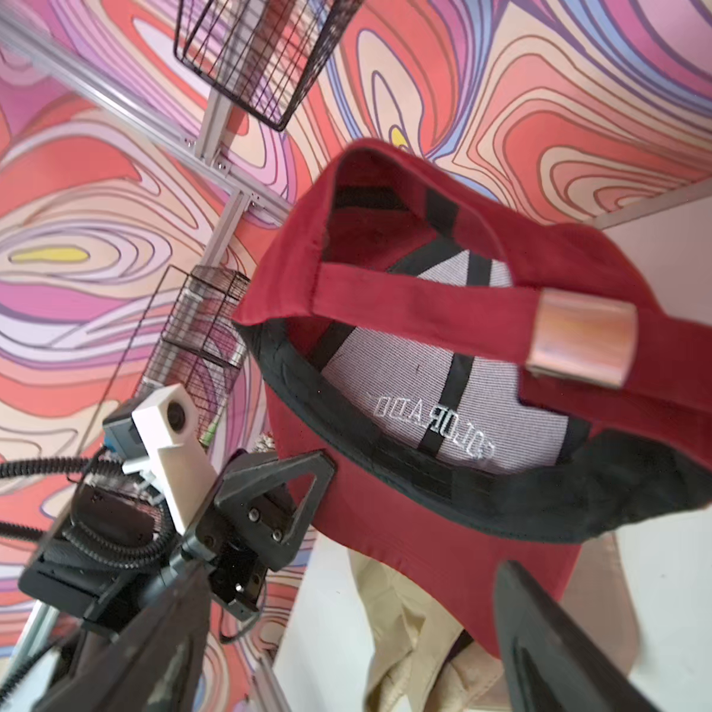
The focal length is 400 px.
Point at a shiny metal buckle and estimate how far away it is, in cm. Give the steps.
Position in the image: (581, 338)
Endpoints: (576, 379), (592, 296)
Size in pixels = √((592 − 576)² + (379 − 296)²) = 85 px
True size ≈ 1.8 cm
Distance from the camera = focal length × true size ÷ size in pixels = 400 × 1.8 ÷ 85 = 8.5 cm
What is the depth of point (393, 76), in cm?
47.1
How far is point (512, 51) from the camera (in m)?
0.398
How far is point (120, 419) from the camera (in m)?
0.258
